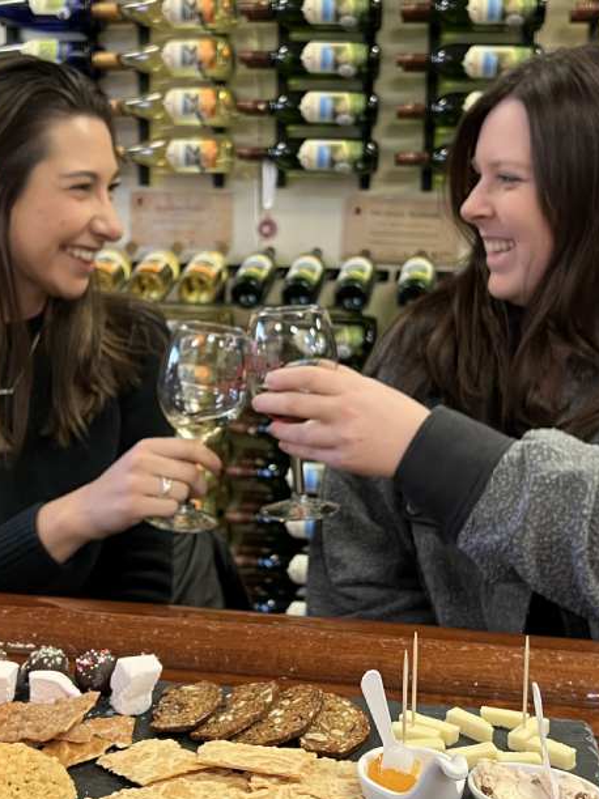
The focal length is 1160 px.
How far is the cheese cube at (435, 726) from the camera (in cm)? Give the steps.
Edges: (406, 729), (459, 736)
Real size: about 4.2 cm
Size in pixels = sqrt((459 - 406)^2 + (736 - 729)^2) = 53 px
Distance = focal length * real size / size in pixels = 1160 * 4.2 / 53 = 91.9 cm
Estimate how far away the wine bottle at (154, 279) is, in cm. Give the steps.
Edges: (155, 250), (155, 301)
Real size: about 15.9 cm
Size in pixels = 301 - 250 = 51 px
Distance = focal length * real size / size in pixels = 1160 * 15.9 / 51 = 361.6 cm
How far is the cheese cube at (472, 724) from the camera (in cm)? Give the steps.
Edges: (445, 712), (493, 737)
Real size: about 4.2 cm
Size in pixels = sqrt((493 - 445)^2 + (737 - 712)^2) = 54 px
Distance = focal length * real size / size in pixels = 1160 * 4.2 / 54 = 90.2 cm
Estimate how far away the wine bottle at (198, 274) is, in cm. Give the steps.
Edges: (202, 250), (202, 304)
Real size: about 16.8 cm
Size in pixels = 304 - 250 = 54 px
Distance = focal length * real size / size in pixels = 1160 * 16.8 / 54 = 360.9 cm
